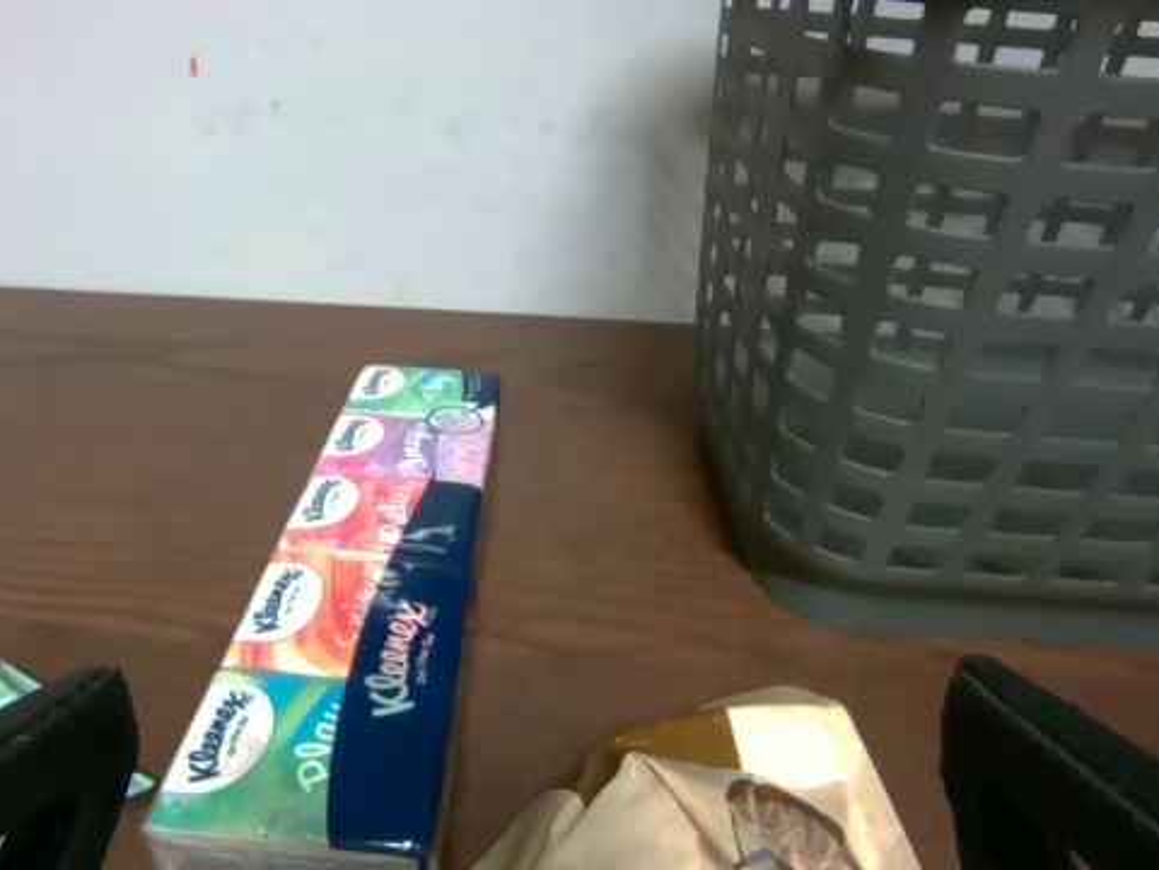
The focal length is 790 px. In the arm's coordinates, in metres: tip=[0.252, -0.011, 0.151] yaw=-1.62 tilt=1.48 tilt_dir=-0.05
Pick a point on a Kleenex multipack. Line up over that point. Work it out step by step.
Kleenex multipack: at (370, 602)
Spot straight below the gripper: below the picture
Error right in the picture ≈ -0.039 m
Error up in the picture ≈ 0.132 m
Picture right, in the arm's axes = (cos(yaw), sin(yaw)) = (cos(-1.62), sin(-1.62)) = (-0.049, -0.999)
Picture up, in the arm's axes = (-sin(yaw), cos(yaw)) = (0.999, -0.049)
Move = error right × picture right + error up × picture up = -0.039 × (-0.049, -0.999) + 0.132 × (0.999, -0.049) = (0.134, 0.032) m
Target = tip + move = (0.252, -0.011) + (0.134, 0.032) = (0.386, 0.021) m
Distance to move = √(0.134² + 0.032²) = 0.138 m
Lined up already (within 0.02 m)? 0.138 ≥ 0.02, so no
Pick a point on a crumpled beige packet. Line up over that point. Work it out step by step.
Crumpled beige packet: at (742, 786)
Spot straight below the gripper: below the picture
Error right in the picture ≈ 0.073 m
Error up in the picture ≈ 0.070 m
Picture right, in the arm's axes = (cos(yaw), sin(yaw)) = (cos(-1.62), sin(-1.62)) = (-0.049, -0.999)
Picture up, in the arm's axes = (-sin(yaw), cos(yaw)) = (0.999, -0.049)
Move = error right × picture right + error up × picture up = 0.073 × (-0.049, -0.999) + 0.070 × (0.999, -0.049) = (0.066, -0.076) m
Target = tip + move = (0.252, -0.011) + (0.066, -0.076) = (0.318, -0.087) m
Distance to move = √(0.066² + (-0.076)²) = 0.101 m
Lined up already (within 0.02 m)? 0.101 ≥ 0.02, so no
